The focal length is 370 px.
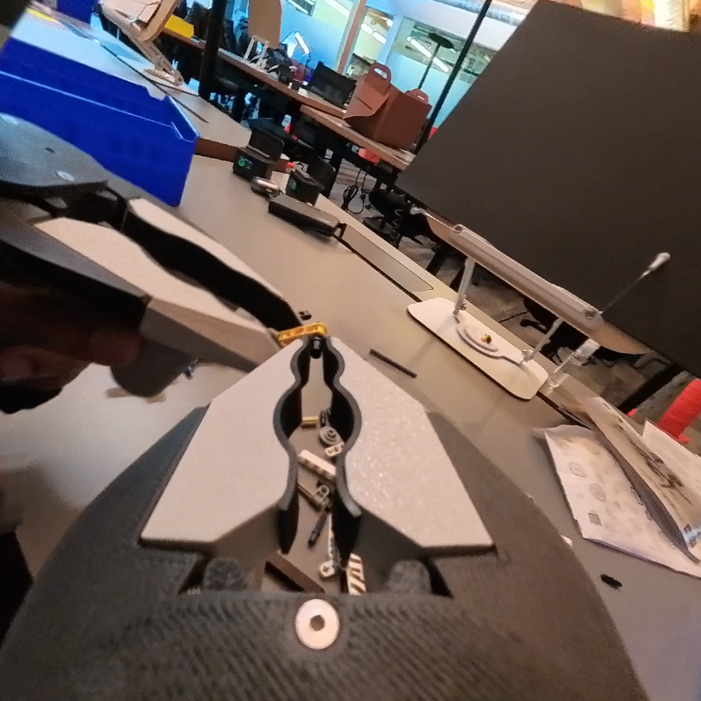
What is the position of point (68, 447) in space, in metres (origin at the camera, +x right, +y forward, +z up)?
(-0.175, 0.205, -0.060)

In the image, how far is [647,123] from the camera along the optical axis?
0.459 metres

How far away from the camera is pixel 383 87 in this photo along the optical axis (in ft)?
6.994

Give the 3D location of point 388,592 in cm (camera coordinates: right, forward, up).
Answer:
(0.5, 5.6, -3.8)

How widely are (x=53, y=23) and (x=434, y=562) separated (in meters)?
1.735

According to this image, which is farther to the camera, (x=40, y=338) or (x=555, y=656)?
(x=40, y=338)

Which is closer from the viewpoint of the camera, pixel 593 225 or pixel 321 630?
pixel 321 630

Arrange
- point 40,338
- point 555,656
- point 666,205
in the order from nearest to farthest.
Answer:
point 555,656 → point 40,338 → point 666,205

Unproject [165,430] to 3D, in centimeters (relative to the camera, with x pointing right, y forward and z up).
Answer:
(-13.3, 24.4, -5.8)

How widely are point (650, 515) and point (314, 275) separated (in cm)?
49.9

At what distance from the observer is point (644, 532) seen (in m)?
0.392

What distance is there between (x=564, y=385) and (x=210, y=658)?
2.296 feet

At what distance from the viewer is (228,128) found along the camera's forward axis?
98.4cm

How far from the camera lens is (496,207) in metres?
0.508

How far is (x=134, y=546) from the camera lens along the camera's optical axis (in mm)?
58

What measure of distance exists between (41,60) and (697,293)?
34.24 inches

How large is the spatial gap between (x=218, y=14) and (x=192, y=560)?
1875 mm

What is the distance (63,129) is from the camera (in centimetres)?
41.0

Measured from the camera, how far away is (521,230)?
0.491 meters

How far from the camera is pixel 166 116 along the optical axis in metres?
0.607

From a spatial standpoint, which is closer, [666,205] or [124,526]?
[124,526]

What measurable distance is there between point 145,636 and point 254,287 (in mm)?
140

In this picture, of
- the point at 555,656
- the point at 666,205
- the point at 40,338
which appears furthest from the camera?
the point at 666,205
